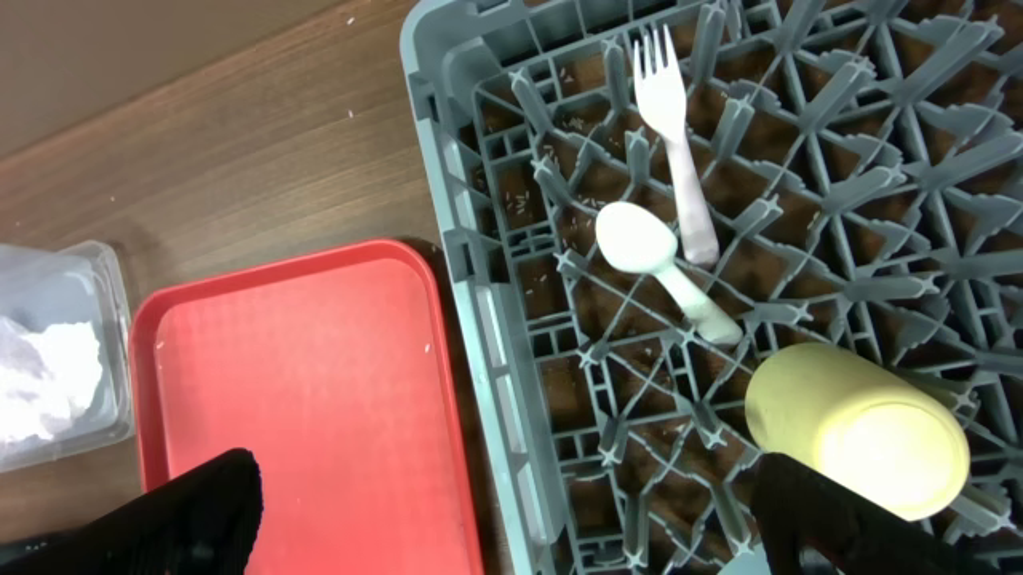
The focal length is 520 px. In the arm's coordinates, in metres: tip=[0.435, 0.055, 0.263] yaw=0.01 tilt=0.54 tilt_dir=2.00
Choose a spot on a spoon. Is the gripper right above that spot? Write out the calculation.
Spoon: pixel (636, 240)
Spot straight below the gripper: (601, 363)
Error right in the image ≈ 0.024 m
Error up in the image ≈ 0.066 m
Image right, in the arm's axes = (cos(yaw), sin(yaw)) = (cos(0.01), sin(0.01)) = (1.000, 0.010)
Image up, in the arm's axes = (-sin(yaw), cos(yaw)) = (-0.010, 1.000)
Move = error right * image right + error up * image up = 0.024 * (1.000, 0.010) + 0.066 * (-0.010, 1.000) = (0.023, 0.066) m
New position = tip + move = (0.435, 0.055) + (0.023, 0.066) = (0.458, 0.121) m
Distance to move = sqrt(0.023^2 + 0.066^2) = 0.070 m
Lined up (within 0.02 m)? 0.070 >= 0.02, so no
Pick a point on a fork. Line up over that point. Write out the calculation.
Fork: pixel (656, 64)
Spot straight below the gripper: (601, 363)
Error right in the image ≈ 0.035 m
Error up in the image ≈ 0.160 m
Image right, in the arm's axes = (cos(yaw), sin(yaw)) = (cos(0.01), sin(0.01)) = (1.000, 0.010)
Image up, in the arm's axes = (-sin(yaw), cos(yaw)) = (-0.010, 1.000)
Move = error right * image right + error up * image up = 0.035 * (1.000, 0.010) + 0.160 * (-0.010, 1.000) = (0.033, 0.160) m
New position = tip + move = (0.435, 0.055) + (0.033, 0.160) = (0.468, 0.215) m
Distance to move = sqrt(0.033^2 + 0.160^2) = 0.163 m
Lined up before the move (within 0.02 m)? 0.163 >= 0.02, so no
